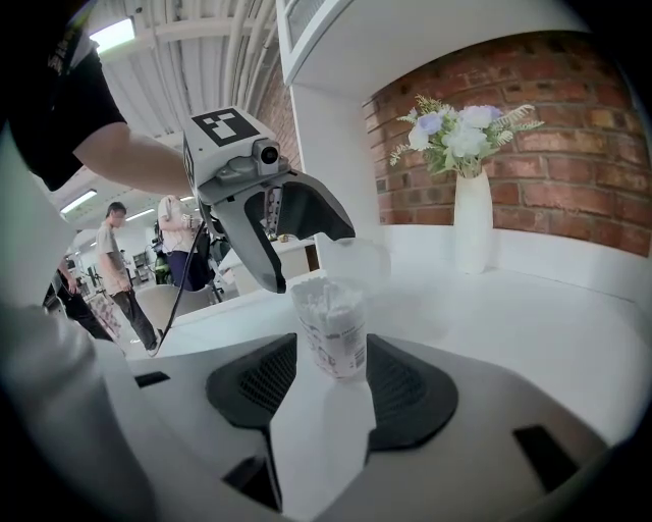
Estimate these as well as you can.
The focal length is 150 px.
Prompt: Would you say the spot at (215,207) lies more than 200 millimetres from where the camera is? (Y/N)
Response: N

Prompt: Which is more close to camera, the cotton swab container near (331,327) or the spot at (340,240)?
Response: the cotton swab container near (331,327)

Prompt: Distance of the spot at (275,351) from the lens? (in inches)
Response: ~2.7 inches

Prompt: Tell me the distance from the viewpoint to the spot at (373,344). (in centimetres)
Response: ~9.5 centimetres

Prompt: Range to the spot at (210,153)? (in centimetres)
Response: ~9.3 centimetres

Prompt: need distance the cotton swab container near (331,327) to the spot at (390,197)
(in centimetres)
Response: ~53.0 centimetres

